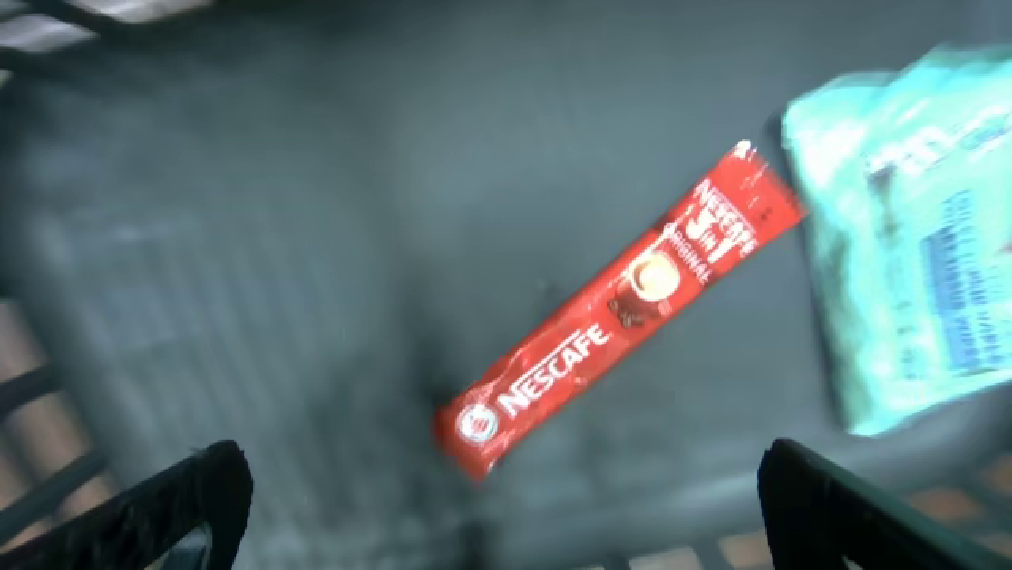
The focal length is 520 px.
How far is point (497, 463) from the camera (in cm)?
20.7
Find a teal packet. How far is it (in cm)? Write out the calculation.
Location: (897, 136)
Opposite edges: (893, 73), (960, 396)
Span in pixels = √((960 - 893)² + (396 - 73)²) = 330 px
Physical span ≈ 11.6 cm
Distance from the camera = focal length × physical span / span in pixels = 520 × 11.6 / 330 = 18.3 cm
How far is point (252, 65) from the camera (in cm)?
17.0
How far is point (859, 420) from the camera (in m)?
0.195
